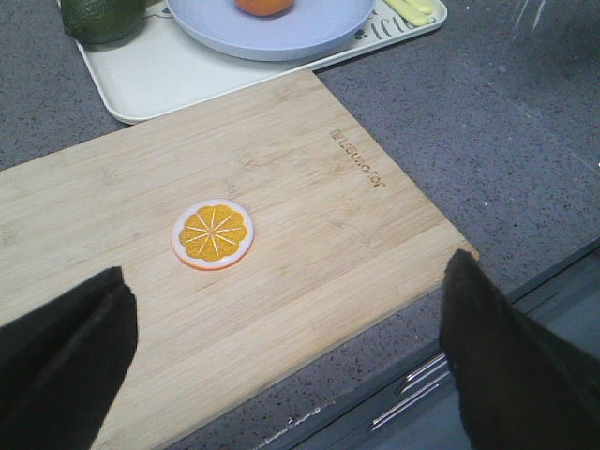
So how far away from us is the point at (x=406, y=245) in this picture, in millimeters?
327 mm

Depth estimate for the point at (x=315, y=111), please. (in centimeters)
40.6 cm

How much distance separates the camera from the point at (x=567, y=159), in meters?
0.398 m

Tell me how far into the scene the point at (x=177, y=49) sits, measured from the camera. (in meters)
0.472 m

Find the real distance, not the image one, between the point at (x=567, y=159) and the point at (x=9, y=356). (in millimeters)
433 mm

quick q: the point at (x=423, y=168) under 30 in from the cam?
yes

